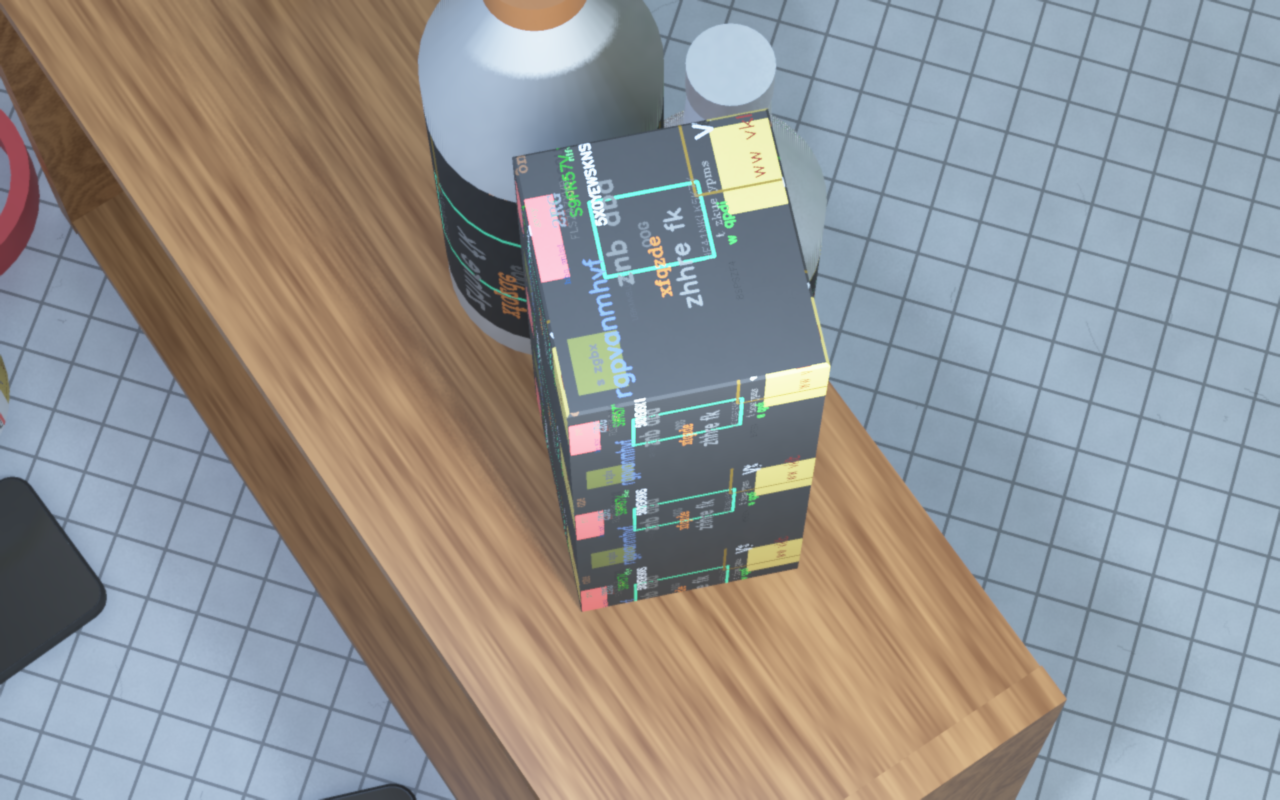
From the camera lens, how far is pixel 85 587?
1.313 meters

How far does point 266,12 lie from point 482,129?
0.210m

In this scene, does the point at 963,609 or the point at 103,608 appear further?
the point at 103,608

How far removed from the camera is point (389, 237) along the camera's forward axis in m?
1.039

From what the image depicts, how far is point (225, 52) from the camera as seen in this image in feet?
3.481

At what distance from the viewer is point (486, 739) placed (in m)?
1.287

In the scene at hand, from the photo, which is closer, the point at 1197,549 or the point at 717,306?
the point at 717,306

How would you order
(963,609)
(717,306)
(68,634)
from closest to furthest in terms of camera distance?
(717,306) < (963,609) < (68,634)

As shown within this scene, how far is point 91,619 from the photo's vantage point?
1.314 m

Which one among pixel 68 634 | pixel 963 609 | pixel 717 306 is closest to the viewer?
pixel 717 306

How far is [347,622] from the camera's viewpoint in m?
1.303

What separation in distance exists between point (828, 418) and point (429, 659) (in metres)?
0.330

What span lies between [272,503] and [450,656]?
1.119 ft

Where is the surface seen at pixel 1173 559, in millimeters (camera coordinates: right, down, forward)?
(220, 66, 1325)

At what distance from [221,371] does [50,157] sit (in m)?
0.114

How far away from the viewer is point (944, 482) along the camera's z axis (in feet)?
4.383

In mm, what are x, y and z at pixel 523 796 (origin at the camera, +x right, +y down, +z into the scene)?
(-46, 158, 1280)

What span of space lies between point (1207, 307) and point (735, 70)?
1.204 ft

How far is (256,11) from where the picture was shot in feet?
3.497

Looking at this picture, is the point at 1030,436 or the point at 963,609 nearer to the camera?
the point at 963,609

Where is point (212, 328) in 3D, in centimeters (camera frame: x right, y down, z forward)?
(-17.9, -3.0, 134.5)

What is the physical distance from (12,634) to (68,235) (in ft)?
0.586

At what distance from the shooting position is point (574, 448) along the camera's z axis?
0.845 metres
